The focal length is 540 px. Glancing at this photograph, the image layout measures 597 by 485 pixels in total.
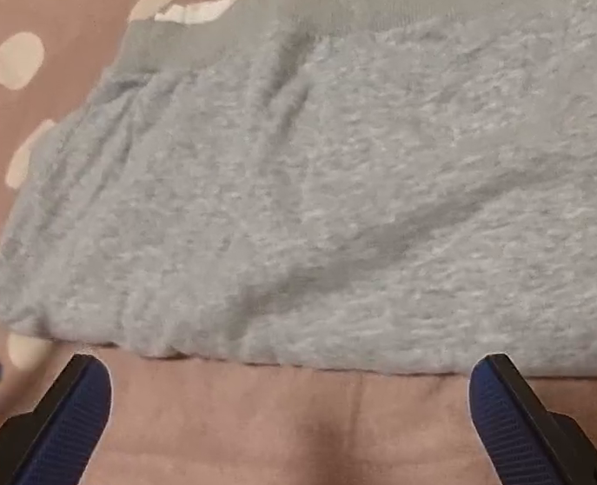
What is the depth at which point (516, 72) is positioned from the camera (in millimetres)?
209

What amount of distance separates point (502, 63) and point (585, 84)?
3.8 cm

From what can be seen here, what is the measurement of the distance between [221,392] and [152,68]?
0.223 metres

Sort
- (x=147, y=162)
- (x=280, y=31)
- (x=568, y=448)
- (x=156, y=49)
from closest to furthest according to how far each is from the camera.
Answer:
(x=568, y=448) → (x=280, y=31) → (x=147, y=162) → (x=156, y=49)

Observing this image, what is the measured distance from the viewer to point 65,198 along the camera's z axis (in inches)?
12.69

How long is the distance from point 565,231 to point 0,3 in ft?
2.097

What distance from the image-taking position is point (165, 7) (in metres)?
0.437

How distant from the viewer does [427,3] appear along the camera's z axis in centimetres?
23.2

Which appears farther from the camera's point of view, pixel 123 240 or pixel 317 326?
pixel 123 240

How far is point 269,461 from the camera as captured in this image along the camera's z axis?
18.5 centimetres

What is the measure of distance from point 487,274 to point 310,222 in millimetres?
76

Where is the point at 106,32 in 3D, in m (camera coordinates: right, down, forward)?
(-0.189, -0.204, 0.474)

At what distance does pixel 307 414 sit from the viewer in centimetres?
18.9

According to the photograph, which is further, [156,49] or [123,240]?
[156,49]

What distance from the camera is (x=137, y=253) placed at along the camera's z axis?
259 mm

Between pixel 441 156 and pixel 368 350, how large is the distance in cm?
7.9

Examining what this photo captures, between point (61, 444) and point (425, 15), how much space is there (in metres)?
0.228

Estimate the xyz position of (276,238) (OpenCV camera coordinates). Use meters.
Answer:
(-0.009, -0.002, 0.218)

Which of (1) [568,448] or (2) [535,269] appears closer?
(1) [568,448]

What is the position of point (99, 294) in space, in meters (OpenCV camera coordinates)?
(-0.103, 0.028, 0.265)

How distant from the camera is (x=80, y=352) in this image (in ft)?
0.862

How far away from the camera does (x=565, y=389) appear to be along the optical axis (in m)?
0.153

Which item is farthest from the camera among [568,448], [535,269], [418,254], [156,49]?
[156,49]
